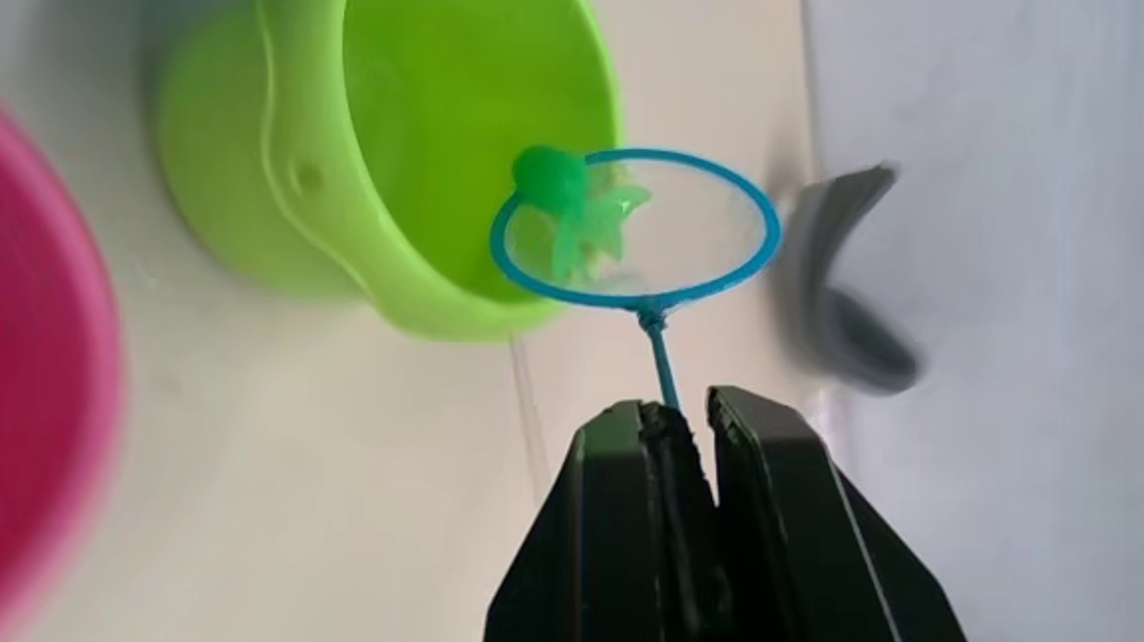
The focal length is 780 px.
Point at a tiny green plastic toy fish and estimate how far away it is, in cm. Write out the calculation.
Position in the image: (552, 175)
Opposite edges: (520, 195), (621, 246)
Size in the image = √((621 − 520)² + (246 − 195)²) = 113 px
True size ≈ 2.7 cm
Distance = focal length × true size ÷ size in the image = 780 × 2.7 ÷ 113 = 18.6 cm
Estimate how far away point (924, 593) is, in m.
0.061
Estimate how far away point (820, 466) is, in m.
0.070
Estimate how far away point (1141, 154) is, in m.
0.526
